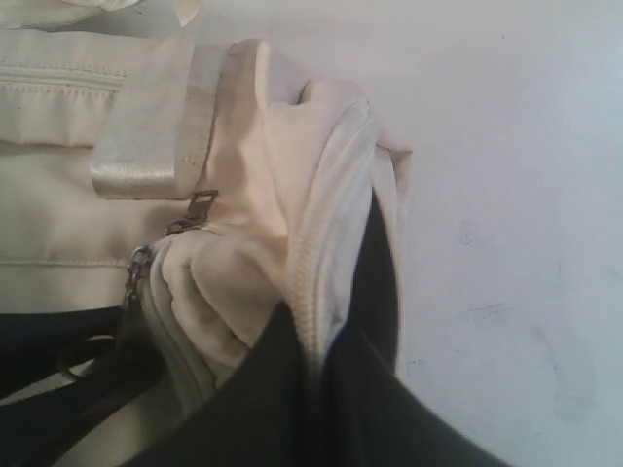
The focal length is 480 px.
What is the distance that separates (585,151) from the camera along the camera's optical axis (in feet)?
1.050

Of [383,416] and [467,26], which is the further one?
[467,26]

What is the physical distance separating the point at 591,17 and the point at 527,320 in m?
0.213

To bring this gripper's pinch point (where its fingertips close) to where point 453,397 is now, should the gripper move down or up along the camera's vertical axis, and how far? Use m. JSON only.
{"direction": "down", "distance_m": 0.083}

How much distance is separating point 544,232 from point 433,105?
11.0cm

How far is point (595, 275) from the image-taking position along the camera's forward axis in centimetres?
30.8

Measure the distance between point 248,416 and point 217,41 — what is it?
0.311 meters

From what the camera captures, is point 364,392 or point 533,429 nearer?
point 364,392

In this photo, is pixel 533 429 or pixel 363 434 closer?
pixel 363 434

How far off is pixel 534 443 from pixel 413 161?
0.623ft

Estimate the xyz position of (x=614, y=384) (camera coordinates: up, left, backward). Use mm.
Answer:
(-106, -187, -298)

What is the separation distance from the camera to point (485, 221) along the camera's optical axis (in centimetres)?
31.5

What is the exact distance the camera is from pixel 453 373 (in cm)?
30.2

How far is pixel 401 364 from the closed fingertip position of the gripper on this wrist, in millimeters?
201

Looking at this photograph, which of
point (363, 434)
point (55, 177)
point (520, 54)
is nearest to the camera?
point (363, 434)

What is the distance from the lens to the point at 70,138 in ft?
0.806

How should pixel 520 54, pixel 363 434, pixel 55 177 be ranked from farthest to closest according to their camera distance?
pixel 520 54 → pixel 55 177 → pixel 363 434

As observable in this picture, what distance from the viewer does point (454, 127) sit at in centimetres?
32.5

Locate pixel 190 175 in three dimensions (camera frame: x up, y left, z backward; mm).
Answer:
(17, 54, -214)

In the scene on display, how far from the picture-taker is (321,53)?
0.336 metres

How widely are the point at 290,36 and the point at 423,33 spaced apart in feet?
0.305

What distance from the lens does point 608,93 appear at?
325 mm

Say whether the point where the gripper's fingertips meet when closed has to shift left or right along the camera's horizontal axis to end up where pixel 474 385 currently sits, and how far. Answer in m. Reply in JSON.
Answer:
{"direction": "right", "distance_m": 0.102}

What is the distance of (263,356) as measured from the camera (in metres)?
0.089

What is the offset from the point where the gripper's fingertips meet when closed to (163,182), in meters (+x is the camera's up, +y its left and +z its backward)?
(0.045, 0.064, -0.089)

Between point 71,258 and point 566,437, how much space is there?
302 mm

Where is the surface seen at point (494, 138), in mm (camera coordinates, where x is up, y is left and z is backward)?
(50, -123, -323)
